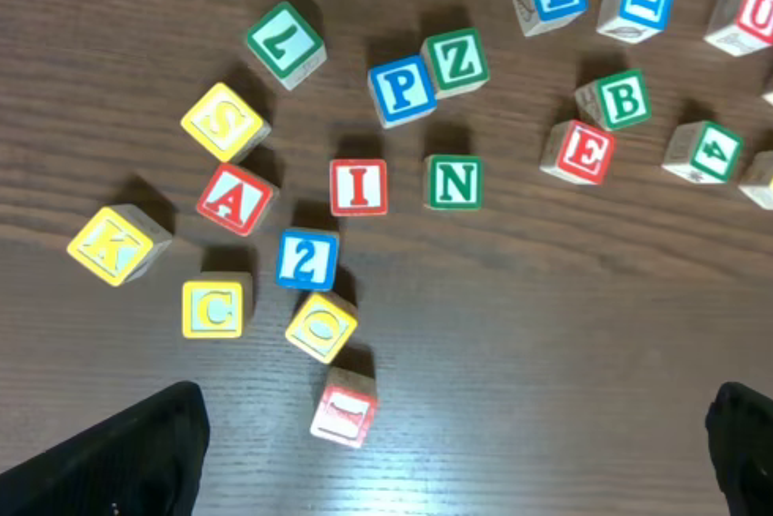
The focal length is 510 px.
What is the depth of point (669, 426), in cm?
35.9
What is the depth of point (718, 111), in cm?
34.4
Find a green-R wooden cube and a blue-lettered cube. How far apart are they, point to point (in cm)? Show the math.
Green-R wooden cube: at (283, 40), depth: about 26.2 cm
Blue-lettered cube: at (633, 18), depth: about 29.5 cm
Offset in the image plane: about 19.3 cm
Depth offset = 29.5 - 26.2 = 3.3 cm
Total distance = sqrt(offset in the image plane^2 + depth offset^2) = sqrt(19.3^2 + 3.3^2) = 19.6 cm
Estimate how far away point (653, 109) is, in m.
0.335
